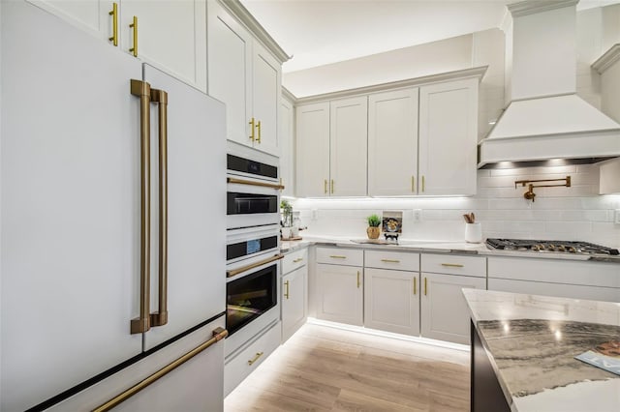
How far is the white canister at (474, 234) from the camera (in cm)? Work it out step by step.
Endpoints: (473, 223), (473, 243)
Actual span ≈ 19.9 cm
Apparent span = 243 - 223 = 20 px
Focal length ≈ 280 px
Distance = focal length × actual span / apparent span = 280 × 19.9 / 20 = 278.6 cm
